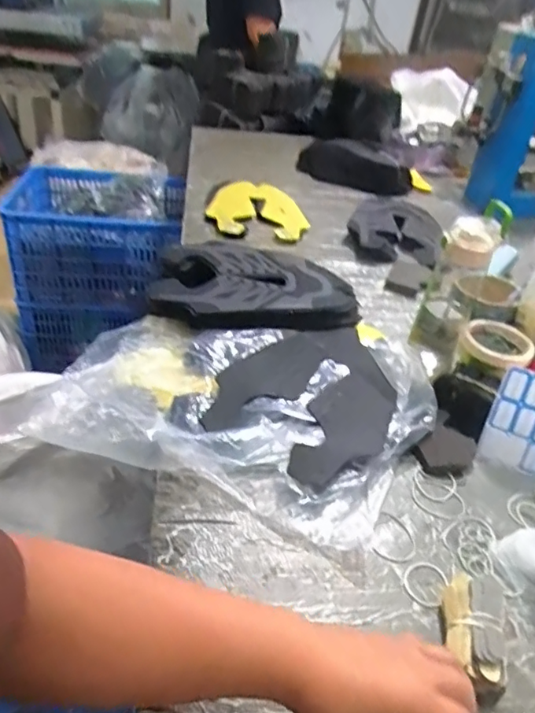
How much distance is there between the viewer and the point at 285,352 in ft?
2.403

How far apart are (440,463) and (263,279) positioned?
1.247 ft

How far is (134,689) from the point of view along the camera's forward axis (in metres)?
0.337

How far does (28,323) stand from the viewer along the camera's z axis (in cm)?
167.7

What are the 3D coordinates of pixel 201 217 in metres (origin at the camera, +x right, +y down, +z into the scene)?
(-0.135, -0.285, 1.099)

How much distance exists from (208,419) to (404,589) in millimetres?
272

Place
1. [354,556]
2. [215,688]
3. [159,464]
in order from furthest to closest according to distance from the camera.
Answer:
[159,464]
[354,556]
[215,688]

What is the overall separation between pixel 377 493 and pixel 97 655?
1.116 feet

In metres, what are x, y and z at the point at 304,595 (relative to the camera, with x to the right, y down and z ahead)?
(0.033, 0.219, 0.491)

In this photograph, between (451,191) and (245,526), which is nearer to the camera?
(245,526)

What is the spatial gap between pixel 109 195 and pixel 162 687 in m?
1.661

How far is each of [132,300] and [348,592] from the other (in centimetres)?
135.4

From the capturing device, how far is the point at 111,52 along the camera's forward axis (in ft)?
7.123

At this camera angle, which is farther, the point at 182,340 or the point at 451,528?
the point at 182,340

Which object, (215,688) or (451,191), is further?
(451,191)

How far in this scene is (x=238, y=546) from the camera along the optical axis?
0.519 metres

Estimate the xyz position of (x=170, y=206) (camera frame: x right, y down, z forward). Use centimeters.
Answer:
(-34.2, -52.8, 188.9)

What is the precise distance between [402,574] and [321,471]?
129 mm

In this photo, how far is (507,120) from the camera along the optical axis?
1.238 meters

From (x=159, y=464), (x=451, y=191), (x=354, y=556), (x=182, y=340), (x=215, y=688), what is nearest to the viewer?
(x=215, y=688)

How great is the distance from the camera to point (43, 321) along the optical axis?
1678 mm

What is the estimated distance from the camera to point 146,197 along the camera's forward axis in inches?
70.58

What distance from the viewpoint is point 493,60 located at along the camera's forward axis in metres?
1.229
